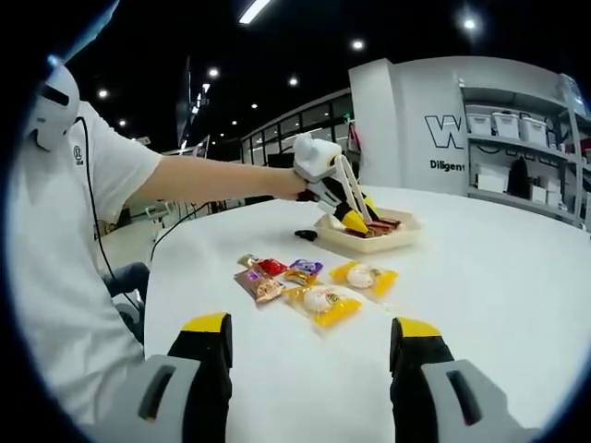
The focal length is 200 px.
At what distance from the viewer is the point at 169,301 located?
0.204m

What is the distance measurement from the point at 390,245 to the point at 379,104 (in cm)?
269.3

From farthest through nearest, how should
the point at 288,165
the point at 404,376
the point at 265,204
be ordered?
the point at 288,165, the point at 265,204, the point at 404,376

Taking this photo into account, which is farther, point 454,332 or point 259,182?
point 259,182

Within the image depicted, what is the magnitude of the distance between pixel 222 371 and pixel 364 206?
33.3cm

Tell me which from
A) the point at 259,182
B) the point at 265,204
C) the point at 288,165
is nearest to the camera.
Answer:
the point at 259,182

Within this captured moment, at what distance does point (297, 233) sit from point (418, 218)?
0.327m

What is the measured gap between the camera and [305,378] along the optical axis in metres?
0.114

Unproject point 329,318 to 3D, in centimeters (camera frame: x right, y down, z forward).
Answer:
(2.1, 8.2, 16.4)

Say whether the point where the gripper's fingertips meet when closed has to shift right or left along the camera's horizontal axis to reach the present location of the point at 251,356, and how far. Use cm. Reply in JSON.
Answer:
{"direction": "left", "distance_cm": 5.8}

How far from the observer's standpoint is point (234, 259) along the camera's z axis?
1.056 feet

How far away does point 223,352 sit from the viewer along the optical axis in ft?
0.236

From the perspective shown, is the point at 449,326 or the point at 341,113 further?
the point at 341,113

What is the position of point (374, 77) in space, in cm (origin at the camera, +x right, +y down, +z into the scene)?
(97.6, -216.1, 201.9)

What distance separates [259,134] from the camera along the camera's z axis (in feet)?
16.841

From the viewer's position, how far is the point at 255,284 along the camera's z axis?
222mm

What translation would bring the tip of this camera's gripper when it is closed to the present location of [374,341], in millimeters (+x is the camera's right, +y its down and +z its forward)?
(48, 42, 13)

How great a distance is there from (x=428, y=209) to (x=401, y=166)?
6.870ft

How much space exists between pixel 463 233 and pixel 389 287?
27.8 cm

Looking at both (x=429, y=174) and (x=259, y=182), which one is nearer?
(x=259, y=182)

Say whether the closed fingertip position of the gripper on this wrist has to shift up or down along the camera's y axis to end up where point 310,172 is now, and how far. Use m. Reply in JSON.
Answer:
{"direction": "up", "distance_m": 0.153}

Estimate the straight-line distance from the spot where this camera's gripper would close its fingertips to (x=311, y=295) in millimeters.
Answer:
63

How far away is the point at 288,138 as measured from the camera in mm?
4516

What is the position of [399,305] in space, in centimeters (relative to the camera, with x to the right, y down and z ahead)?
(10.0, 8.1, 17.9)

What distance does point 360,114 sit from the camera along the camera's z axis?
240.1cm

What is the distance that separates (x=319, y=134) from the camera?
382.7 cm

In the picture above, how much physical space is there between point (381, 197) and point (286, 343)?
0.732m
